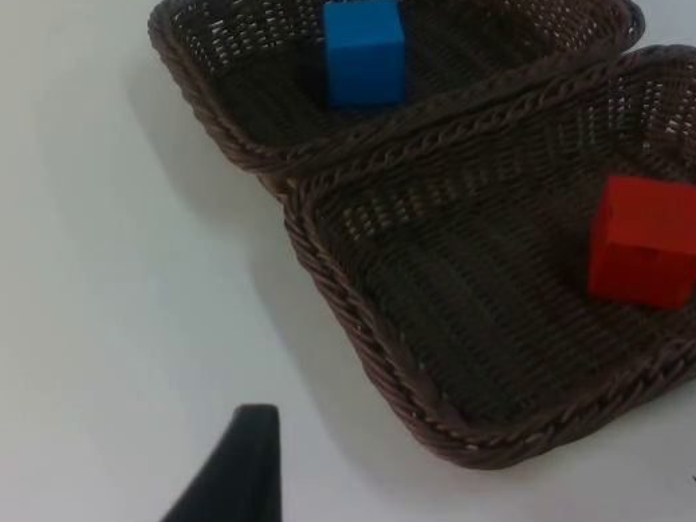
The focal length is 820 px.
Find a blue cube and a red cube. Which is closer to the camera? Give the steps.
Blue cube: at (365, 47), depth ≈ 52.7 cm
Red cube: at (648, 238), depth ≈ 42.5 cm
Compare the depths: 42.5 < 52.7
Closer: red cube
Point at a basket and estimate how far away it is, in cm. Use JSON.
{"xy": [441, 242], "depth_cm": 49.1}
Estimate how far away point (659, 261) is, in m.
0.43
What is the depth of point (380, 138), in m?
0.47
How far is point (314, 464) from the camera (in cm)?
41.6
